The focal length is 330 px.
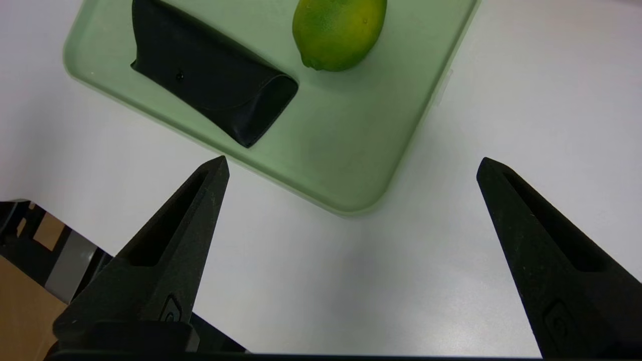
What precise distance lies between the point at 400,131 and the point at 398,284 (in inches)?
4.77

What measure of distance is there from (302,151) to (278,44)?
0.102 meters

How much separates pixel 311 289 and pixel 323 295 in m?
0.011

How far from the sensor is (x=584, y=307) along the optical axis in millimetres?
62

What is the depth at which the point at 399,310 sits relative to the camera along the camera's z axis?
0.820 feet

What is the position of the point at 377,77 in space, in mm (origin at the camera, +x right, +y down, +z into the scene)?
(45, -88, 271)

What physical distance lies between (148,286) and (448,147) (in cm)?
23.4

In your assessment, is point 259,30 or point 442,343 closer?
point 442,343

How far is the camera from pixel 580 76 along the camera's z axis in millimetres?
236

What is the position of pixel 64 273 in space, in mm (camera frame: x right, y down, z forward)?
(-365, 128, 454)

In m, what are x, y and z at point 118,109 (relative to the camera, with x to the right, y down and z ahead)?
(-0.214, -0.076, 0.337)

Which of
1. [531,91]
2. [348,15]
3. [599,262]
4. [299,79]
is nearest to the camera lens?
[599,262]

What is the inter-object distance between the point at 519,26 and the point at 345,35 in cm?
13.9

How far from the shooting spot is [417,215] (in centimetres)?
25.4

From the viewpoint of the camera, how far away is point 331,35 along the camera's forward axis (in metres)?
0.226

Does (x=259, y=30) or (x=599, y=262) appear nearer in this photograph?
(x=599, y=262)

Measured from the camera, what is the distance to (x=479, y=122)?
24.9cm

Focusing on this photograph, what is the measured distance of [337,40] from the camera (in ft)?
0.746

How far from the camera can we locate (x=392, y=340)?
0.816ft

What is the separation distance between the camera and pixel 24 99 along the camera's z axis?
1.221 ft

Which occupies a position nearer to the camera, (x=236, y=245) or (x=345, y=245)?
(x=345, y=245)

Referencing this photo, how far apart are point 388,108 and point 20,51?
17.16 inches

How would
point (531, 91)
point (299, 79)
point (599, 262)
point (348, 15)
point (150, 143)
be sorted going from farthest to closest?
point (150, 143) → point (299, 79) → point (531, 91) → point (348, 15) → point (599, 262)
